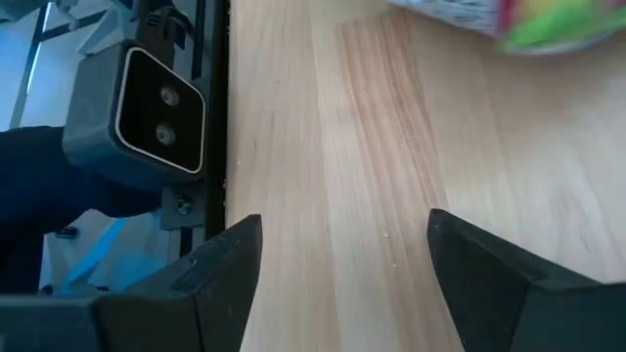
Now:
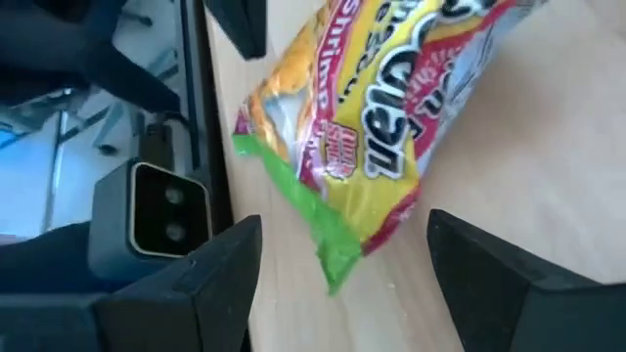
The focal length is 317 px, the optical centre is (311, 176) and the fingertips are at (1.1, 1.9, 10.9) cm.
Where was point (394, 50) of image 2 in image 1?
out of view
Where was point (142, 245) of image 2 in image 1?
[126, 139]
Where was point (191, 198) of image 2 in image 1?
[186, 105]
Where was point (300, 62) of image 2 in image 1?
out of view
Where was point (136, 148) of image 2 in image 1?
[133, 32]
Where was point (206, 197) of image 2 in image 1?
[204, 108]
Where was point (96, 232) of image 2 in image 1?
[75, 112]
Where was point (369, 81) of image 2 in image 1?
out of view
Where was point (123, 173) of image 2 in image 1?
[116, 54]
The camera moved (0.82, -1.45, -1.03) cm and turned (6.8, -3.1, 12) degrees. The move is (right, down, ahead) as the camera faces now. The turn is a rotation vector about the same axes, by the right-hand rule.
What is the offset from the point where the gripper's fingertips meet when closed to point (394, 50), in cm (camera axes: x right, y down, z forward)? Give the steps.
Same point in image 1: out of view, so can't triangulate
Estimated depth ≈ 9.4 cm
Right of the camera = (x - centre x) · depth / focal length = (394 - 311) · 9.4 / 317 = 2.5 cm
Down from the camera = (y - centre y) · depth / focal length = (50 - 176) · 9.4 / 317 = -3.7 cm
From the fingertips = (right, down, depth) - fingertips = (2.5, -3.7, 9.4) - (1.1, 1.9, 10.9) = (1.4, -5.6, -1.5) cm
Between the fingers? no
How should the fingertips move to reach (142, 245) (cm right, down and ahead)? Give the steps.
Same point in image 1: (126, 139)
Lens distortion: small
Without the rotation = (126, 139) rotated by (-6.8, 3.1, -12) degrees = (149, 213)
Shift in y = 213 - 245 = -32 px
Pixels from centre = 213 - 176 = 37 px
Depth = (focal length · move down - pixels from centre · move ahead) / shift = (317 · (-1.45) - 37 · (-1.03)) / (-32) = (-459.65 - (-38.11)) / (-32) = -421.54 / (-32) = 13.2 cm
Right of the camera = (x - centre x) · depth / focal length = (142 - 311) · 13.2 / 317 = -7.0 cm
Down from the camera = (y - centre y) · depth / focal length = (245 - 176) · 13.2 / 317 = 2.9 cm
From the fingertips = (right, down, depth) - fingertips = (-7.0, 2.9, 13.2) - (1.1, 1.9, 10.9) = (-8.1, 1.0, 2.3) cm
Between the fingers? no
